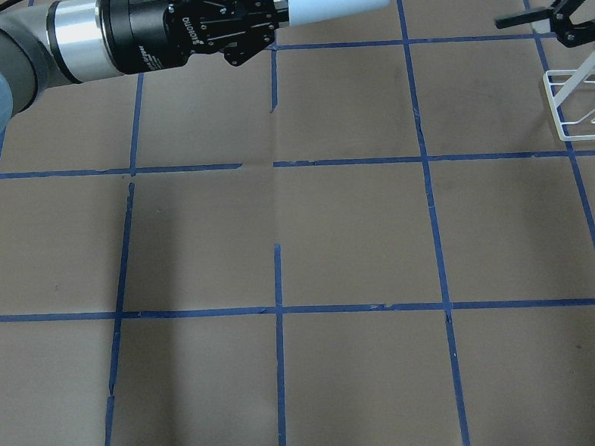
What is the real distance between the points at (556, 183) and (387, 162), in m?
0.267
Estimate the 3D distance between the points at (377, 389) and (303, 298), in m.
0.161
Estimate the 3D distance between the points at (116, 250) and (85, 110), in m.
0.274
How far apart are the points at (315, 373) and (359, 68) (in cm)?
52.3
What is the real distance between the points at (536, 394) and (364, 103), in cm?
50.8
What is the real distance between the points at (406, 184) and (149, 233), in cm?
42.2
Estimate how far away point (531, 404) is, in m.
0.718
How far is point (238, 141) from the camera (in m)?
0.907
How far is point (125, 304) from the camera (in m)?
0.800
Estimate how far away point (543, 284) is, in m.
0.779
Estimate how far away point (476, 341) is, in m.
0.753
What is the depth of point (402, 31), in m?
0.985
